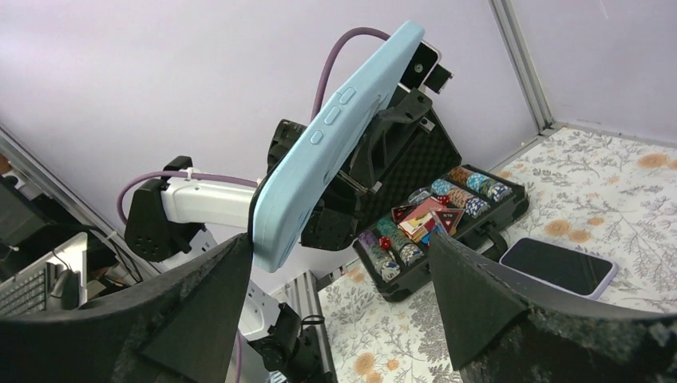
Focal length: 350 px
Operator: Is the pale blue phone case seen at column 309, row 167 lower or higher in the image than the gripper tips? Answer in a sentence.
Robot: The pale blue phone case seen at column 309, row 167 is higher in the image.
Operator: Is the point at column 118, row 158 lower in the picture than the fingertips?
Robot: No.
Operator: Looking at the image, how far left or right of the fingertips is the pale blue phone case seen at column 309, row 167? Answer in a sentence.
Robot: The lateral shift required before the jaws line up with the pale blue phone case seen at column 309, row 167 is 0.5 inches to the left.
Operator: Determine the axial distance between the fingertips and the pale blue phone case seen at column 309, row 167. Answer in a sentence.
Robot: The approach-axis offset between the TCP and the pale blue phone case seen at column 309, row 167 is 0.5 inches.
